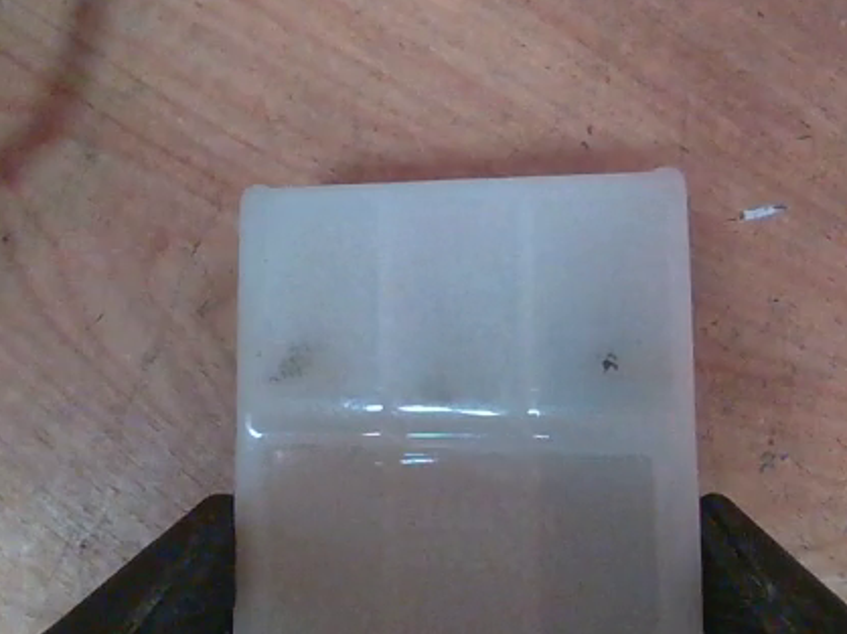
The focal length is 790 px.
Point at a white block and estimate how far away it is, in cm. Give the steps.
Location: (465, 331)
Edges: (235, 461), (695, 451)
Size in pixels = sqrt((695 - 235)^2 + (461 - 451)^2) = 460 px
Physical size: about 4.8 cm
Distance from the camera = focal length * physical size / size in pixels = 790 * 4.8 / 460 = 8.2 cm
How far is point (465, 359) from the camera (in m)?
0.082
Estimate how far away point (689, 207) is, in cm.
10.3
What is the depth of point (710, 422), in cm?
10.1
